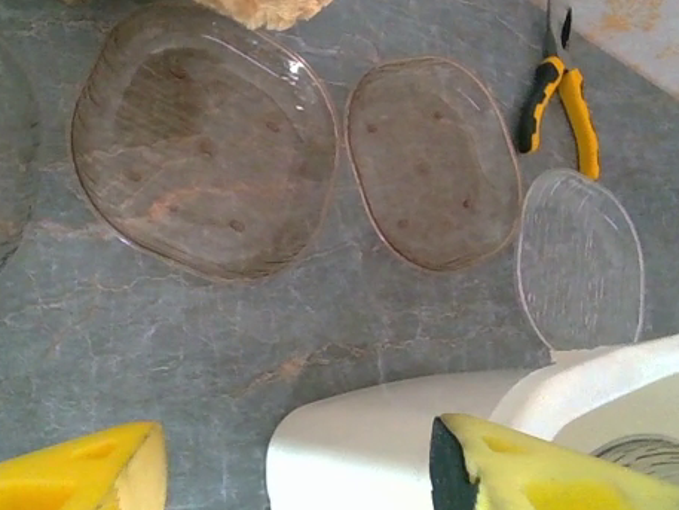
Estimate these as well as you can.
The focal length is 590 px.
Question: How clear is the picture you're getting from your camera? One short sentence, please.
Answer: It is bright enough to make things out, but a bit soft and grainy, with some glare on the shiny surfaces.

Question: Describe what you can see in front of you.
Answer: I'm looking down at a grey, stone-patterned surface with two brownish see-through dishes and a smaller clear oval piece on it. A hand tool with yellow and black handles lies near the top right, and a white object with a curved rim is at the lower right. My yellow gripper fingers show along the bottom edge.

Question: How far does the point at <507, 478> lie from the point of view of this shot?
Answer: Roughly 73 mm from the viewpoint.

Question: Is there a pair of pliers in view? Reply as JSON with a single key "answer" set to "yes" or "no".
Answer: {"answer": "yes"}

Question: Which is farther from the spot the photo was taken from, the point at <122, 451> or the countertop @ <193, 348>?
Answer: The countertop @ <193, 348> is the more distant one.

